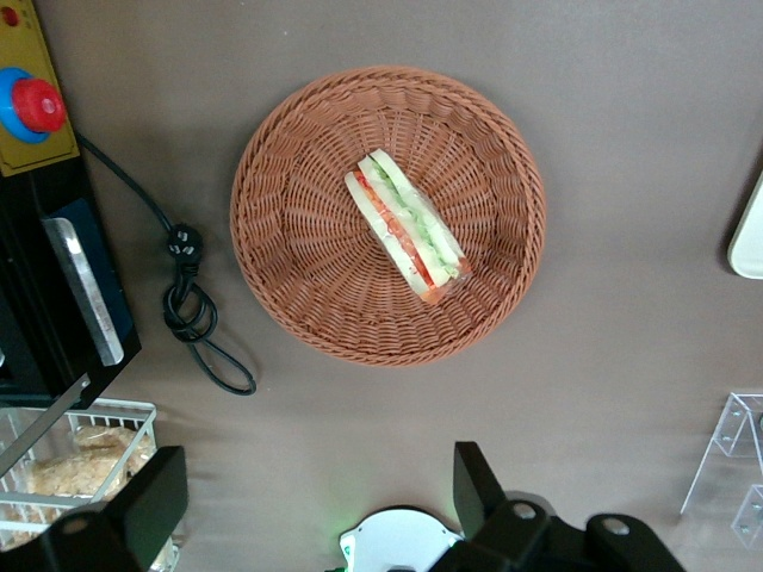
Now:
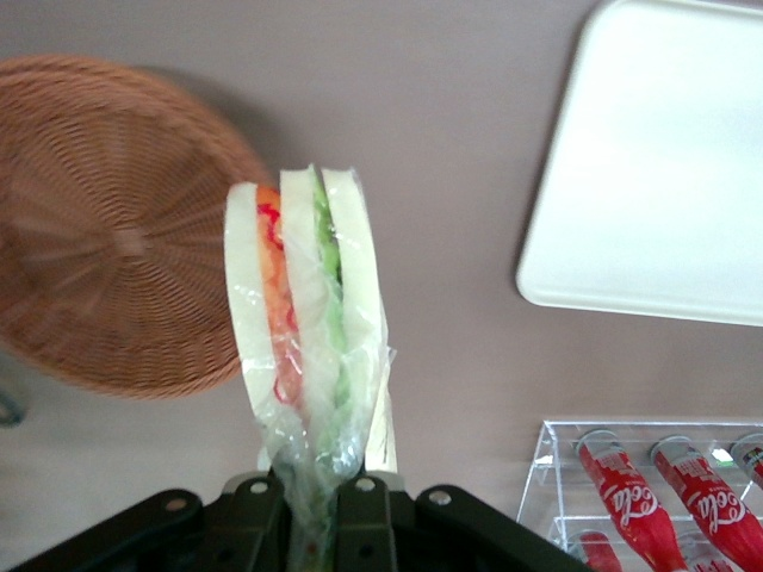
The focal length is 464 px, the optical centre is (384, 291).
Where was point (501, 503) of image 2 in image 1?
[674, 477]
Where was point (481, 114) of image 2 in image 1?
[716, 100]
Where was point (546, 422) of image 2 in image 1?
[734, 394]
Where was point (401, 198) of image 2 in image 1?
[628, 181]
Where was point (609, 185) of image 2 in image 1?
out of view
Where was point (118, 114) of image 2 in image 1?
[399, 113]
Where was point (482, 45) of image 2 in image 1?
[730, 35]
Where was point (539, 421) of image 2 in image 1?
[726, 393]
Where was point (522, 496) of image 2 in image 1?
[697, 470]
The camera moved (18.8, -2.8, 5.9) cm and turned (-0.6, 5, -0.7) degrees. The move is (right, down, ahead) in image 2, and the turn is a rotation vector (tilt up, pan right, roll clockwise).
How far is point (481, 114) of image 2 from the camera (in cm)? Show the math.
Same point in image 1: (716, 100)
Lens distortion: small
Without the rotation = (716, 100) rotated by (0.6, -5, 0.7) degrees = (662, 109)
Shift in x = 662 - 481 = 181 px
Pixels from centre = 662 - 384 = 278 px
Depth = (focal length * move right - pixels from centre * move ahead) / shift = (464 * 18.8 - 278 * 5.9) / 181 = (8723.2 - 1640.2) / 181 = 7083 / 181 = 39.1 cm
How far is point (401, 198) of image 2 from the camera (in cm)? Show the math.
Same point in image 1: (628, 181)
Lens distortion: small
Without the rotation = (628, 181) rotated by (0.6, -5, 0.7) degrees = (580, 183)
Shift in x = 580 - 401 = 179 px
Pixels from centre = 580 - 384 = 196 px
Depth = (focal length * move right - pixels from centre * move ahead) / shift = (464 * 18.8 - 196 * 5.9) / 179 = (8723.2 - 1156.4) / 179 = 7566.8 / 179 = 42.3 cm
